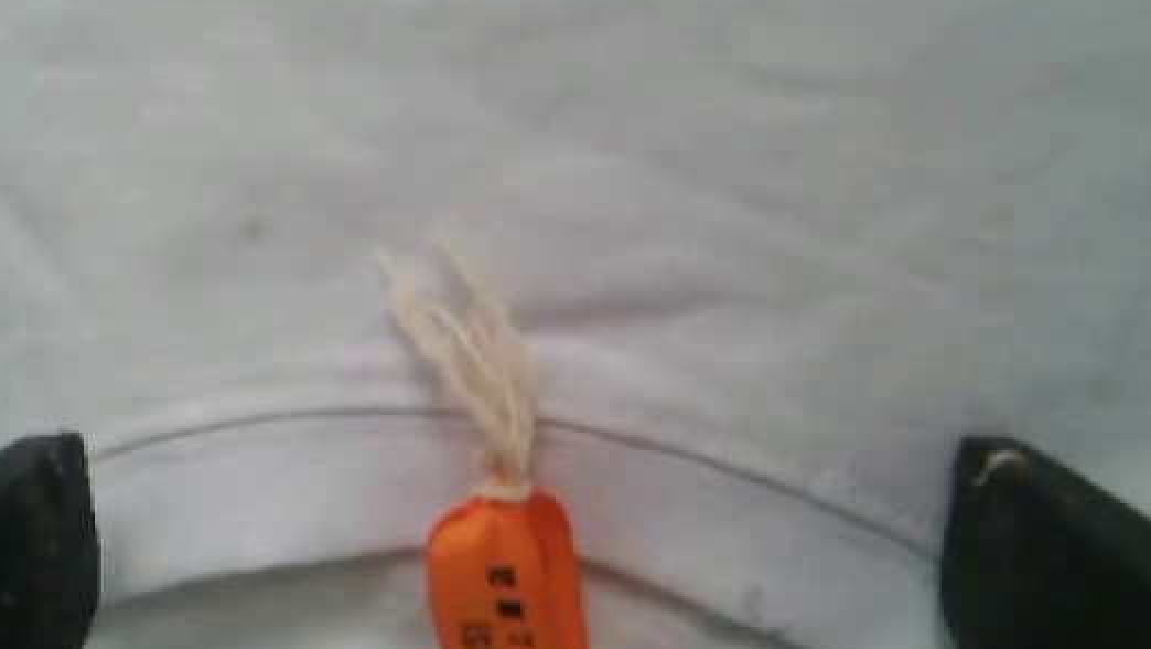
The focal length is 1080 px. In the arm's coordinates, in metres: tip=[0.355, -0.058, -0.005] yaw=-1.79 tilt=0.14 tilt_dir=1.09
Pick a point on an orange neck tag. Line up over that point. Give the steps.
Orange neck tag: pixel (517, 645)
Where the gripper would land: (531, 514)
Error right in the picture ≈ -0.001 m
Error up in the picture ≈ -0.015 m
Picture right, in the arm's axes = (cos(yaw), sin(yaw)) = (cos(-1.79), sin(-1.79)) = (-0.217, -0.976)
Picture up, in the arm's axes = (-sin(yaw), cos(yaw)) = (0.976, -0.217)
Move = error right × picture right + error up × picture up = -0.001 × (-0.217, -0.976) + (-0.015) × (0.976, -0.217) = (-0.014, 0.004) m
Goal = tip + move = (0.355, -0.058) + (-0.014, 0.004) = (0.341, -0.054) m
Distance to move = √((-0.014)² + 0.004²) = 0.015 m
Lined up before the move (within 0.02 m)? 0.015 < 0.02, so yes
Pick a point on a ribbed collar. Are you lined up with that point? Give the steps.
Ribbed collar: pixel (259, 484)
Where the gripper would land: (531, 514)
Error right in the picture ≈ -0.035 m
Error up in the picture ≈ -0.007 m, ignoring height (the point only appears above the landing spot because of the viewpoint)
Picture right, in the arm's axes = (cos(yaw), sin(yaw)) = (cos(-1.79), sin(-1.79)) = (-0.217, -0.976)
Picture up, in the arm's axes = (-sin(yaw), cos(yaw)) = (0.976, -0.217)
Move = error right × picture right + error up × picture up = -0.035 × (-0.217, -0.976) + (-0.007) × (0.976, -0.217) = (0.001, 0.036) m
Goal = tip + move = (0.355, -0.058) + (0.001, 0.036) = (0.356, -0.022) m
Distance to move = √(0.001² + 0.036²) = 0.036 m
Lined up (within 0.02 m)? 0.036 ≥ 0.02, so no
